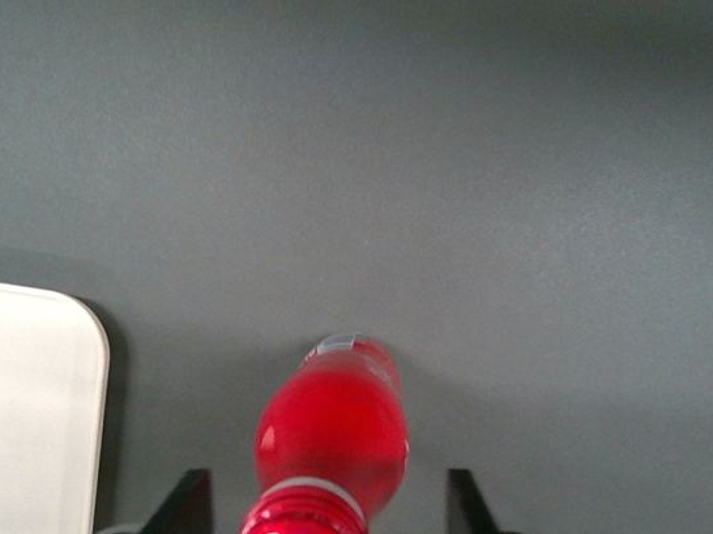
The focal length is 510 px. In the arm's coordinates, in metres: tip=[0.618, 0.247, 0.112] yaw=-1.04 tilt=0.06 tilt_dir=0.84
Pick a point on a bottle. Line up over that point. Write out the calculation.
Bottle: at (332, 449)
Going straight down, the gripper lands at: (323, 486)
Offset right in the image ≈ 0.004 m
Offset up in the image ≈ 0.016 m
Image right, in the arm's axes = (cos(yaw), sin(yaw)) = (cos(-1.04), sin(-1.04)) = (0.506, -0.862)
Image up, in the arm's axes = (-sin(yaw), cos(yaw)) = (0.862, 0.506)
Move = offset right * image right + offset up * image up = 0.004 * (0.506, -0.862) + 0.016 * (0.862, 0.506) = (0.016, 0.005) m
Goal = tip + move = (0.618, 0.247) + (0.016, 0.005) = (0.634, 0.252) m
Distance to move = sqrt(0.016^2 + 0.005^2) = 0.017 m
Already lined up (within 0.02 m)? 0.017 < 0.02, so yes
